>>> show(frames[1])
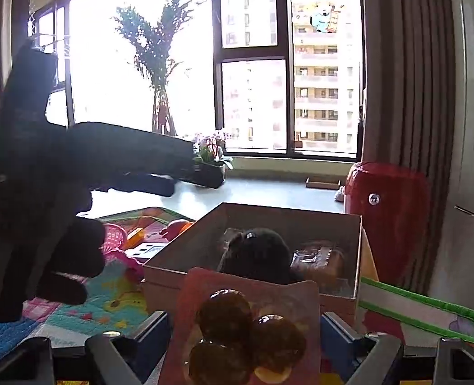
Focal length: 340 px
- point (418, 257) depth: 107 cm
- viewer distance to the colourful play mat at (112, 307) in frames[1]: 35 cm
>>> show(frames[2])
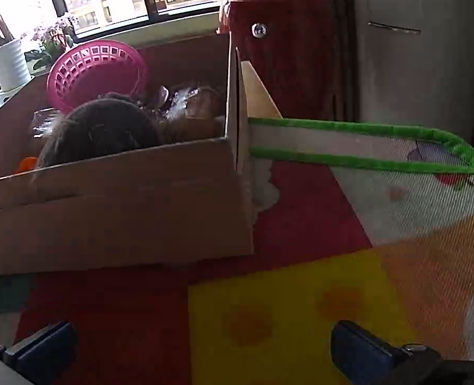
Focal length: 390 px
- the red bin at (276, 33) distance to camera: 76 cm
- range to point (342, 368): 11 cm
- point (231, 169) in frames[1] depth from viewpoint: 315 cm
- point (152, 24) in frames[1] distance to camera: 298 cm
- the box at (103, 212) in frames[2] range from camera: 18 cm
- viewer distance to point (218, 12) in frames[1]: 292 cm
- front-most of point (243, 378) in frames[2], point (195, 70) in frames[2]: point (243, 378) in frames[2]
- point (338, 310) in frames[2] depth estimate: 17 cm
